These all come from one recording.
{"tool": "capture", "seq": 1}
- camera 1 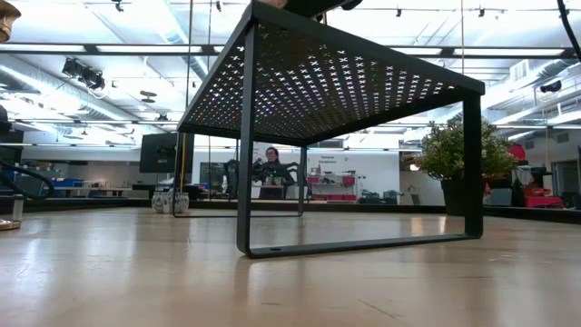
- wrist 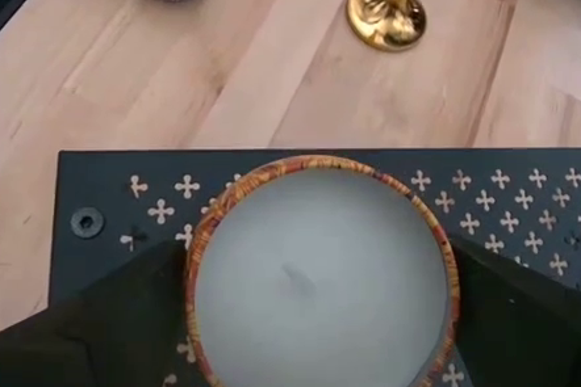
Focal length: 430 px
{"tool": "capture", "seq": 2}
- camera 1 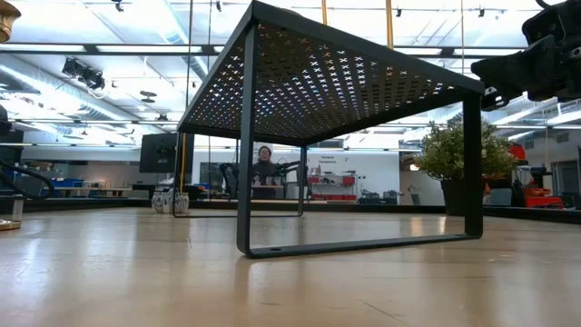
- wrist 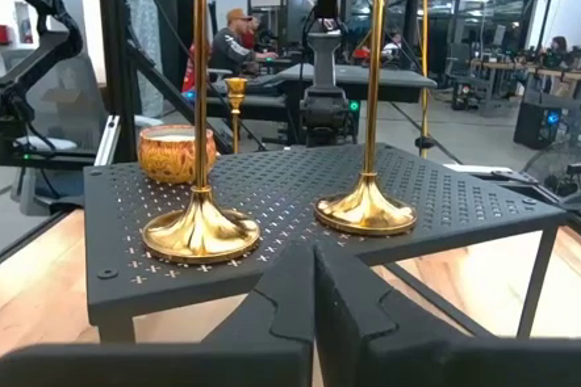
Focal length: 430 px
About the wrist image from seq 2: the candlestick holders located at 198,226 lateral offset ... 2.0 inches to the left
